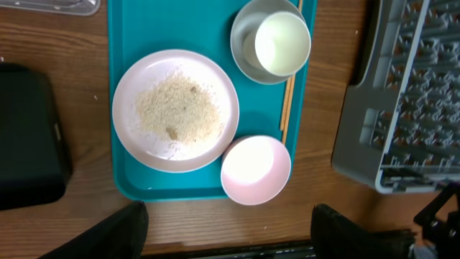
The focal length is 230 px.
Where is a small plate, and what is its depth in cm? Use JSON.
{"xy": [169, 157], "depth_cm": 38.0}
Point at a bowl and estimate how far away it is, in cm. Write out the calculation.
Position in the image: (256, 164)
Edges: (221, 170), (290, 170)
Size in pixels = 290 − 221 = 69 px
Real size ≈ 11.5 cm
Distance = focal length × real size / size in pixels = 230 × 11.5 / 69 = 38.3 cm
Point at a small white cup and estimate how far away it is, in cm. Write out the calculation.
Position in the image: (277, 45)
Edges: (257, 68), (304, 22)
Size in pixels = √((304 − 257)² + (68 − 22)²) = 66 px
Real size ≈ 8.1 cm
Distance = focal length × real size / size in pixels = 230 × 8.1 / 66 = 28.2 cm
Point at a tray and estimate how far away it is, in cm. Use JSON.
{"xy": [155, 25], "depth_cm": 33.1}
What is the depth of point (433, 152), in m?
0.503
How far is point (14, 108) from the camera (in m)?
0.317
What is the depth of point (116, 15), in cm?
31.0
